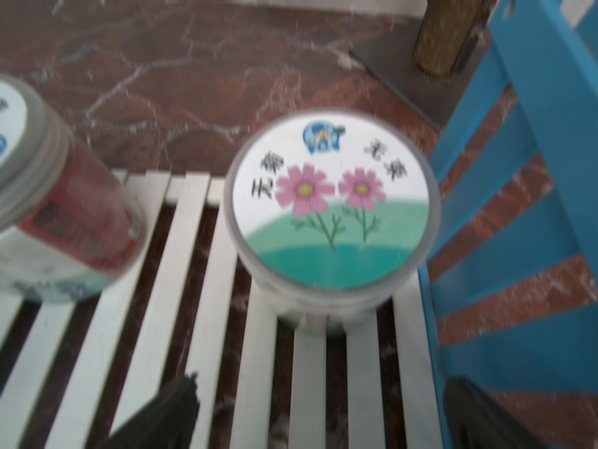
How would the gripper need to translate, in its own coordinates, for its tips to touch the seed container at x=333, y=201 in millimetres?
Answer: To get to the seed container at x=333, y=201: 4mm right, 53mm up and 33mm forward.
